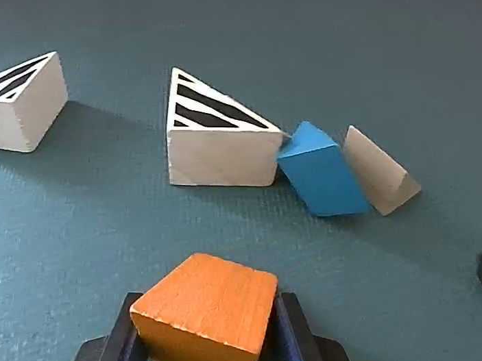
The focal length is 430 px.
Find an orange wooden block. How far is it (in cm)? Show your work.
Pixel: (210, 316)
Edges: (138, 297), (265, 336)
Size in pixels = √((265 - 138)² + (336 - 297)²) = 133 px
Real size ≈ 3.0 cm
Depth = focal length · real size / size in pixels = 430 · 3.0 / 133 = 9.7 cm
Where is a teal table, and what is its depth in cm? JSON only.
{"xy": [76, 233], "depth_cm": 15.4}
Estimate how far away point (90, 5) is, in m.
0.28
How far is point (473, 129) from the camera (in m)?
0.20
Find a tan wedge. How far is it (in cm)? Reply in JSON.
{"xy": [378, 172], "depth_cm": 15.5}
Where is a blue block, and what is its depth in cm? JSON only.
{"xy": [319, 172], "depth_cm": 14.3}
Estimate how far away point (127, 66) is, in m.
0.23
